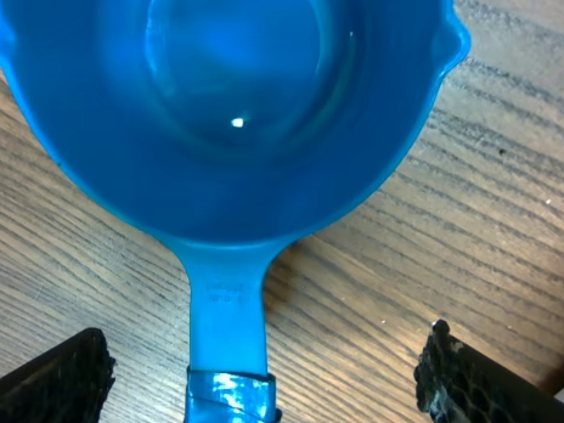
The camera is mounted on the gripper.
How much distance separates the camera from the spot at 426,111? 7.8 cm
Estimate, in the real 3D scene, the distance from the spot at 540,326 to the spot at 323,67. 12.8 cm
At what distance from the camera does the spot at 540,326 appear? 15.3 cm
